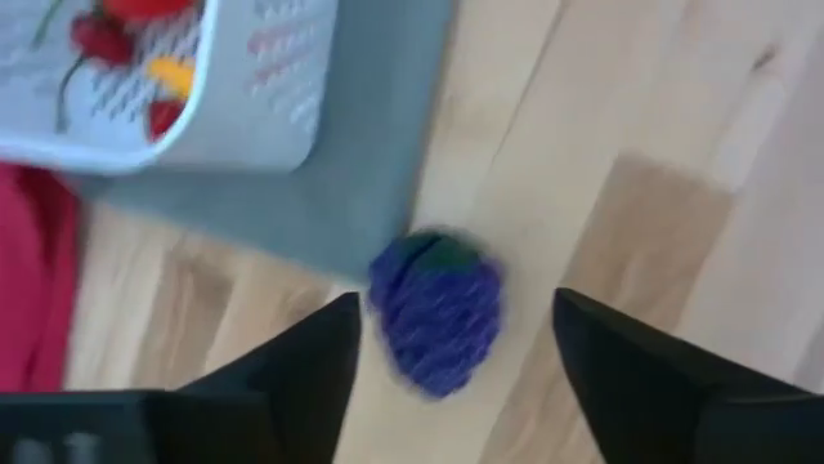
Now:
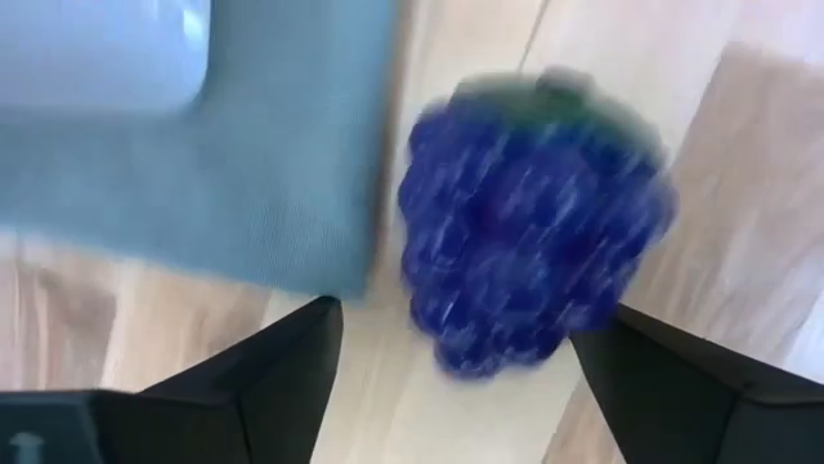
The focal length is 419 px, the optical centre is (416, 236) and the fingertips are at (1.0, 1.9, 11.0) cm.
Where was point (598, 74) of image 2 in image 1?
[533, 173]
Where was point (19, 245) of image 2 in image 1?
[182, 242]
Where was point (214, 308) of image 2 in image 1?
[295, 290]
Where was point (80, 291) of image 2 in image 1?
[211, 276]
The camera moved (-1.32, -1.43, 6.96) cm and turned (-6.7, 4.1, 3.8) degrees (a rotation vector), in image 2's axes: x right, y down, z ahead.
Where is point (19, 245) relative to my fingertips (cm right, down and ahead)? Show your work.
In image 1: (182, 242)
Lens distortion: small
Without the rotation = (182, 242) rotated by (6.7, -4.1, -3.8) degrees = (139, 209)
Disparity in x = 139 − 19 = 120 px
Pixels from centre = 139 − 416 = -277 px
Depth = (focal length × move right − pixels from centre × move ahead) / disparity = (419 × (-1.32) − (-277) × 6.96) / 120 = (-553.08 − (-1927.92)) / 120 = 1374.84 / 120 = 11.5 cm
Right of the camera = (x − centre x) × depth / focal length = (19 − 416) × 11.5 / 419 = -10.9 cm
Down from the camera = (y − centre y) × depth / focal length = (245 − 236) × 11.5 / 419 = 0.2 cm
Offset = (right, down, depth) − fingertips = (-10.9, 0.2, 11.5) − (1.0, 1.9, 11.0) = (-11.9, -1.7, 0.5) cm
Between the fingers? no
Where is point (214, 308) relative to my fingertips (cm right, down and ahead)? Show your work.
In image 1: (295, 290)
Lens distortion: small
Without the rotation = (295, 290) rotated by (6.7, -4.1, -3.8) degrees = (265, 250)
Disparity in y = 250 − 308 = -58 px
Pixels from centre = 250 − 236 = 14 px
Depth = (focal length × move down − pixels from centre × move ahead) / disparity = (419 × (-1.43) − 14 × 6.96) / (-58) = (-599.17 − 97.44) / (-58) = -696.61 / (-58) = 12.0 cm
Right of the camera = (x − centre x) × depth / focal length = (214 − 416) × 12.0 / 419 = -5.8 cm
Down from the camera = (y − centre y) × depth / focal length = (308 − 236) × 12.0 / 419 = 2.1 cm
Offset = (right, down, depth) − fingertips = (-5.8, 2.1, 12.0) − (1.0, 1.9, 11.0) = (-6.8, 0.2, 1.0) cm
Between the fingers? no
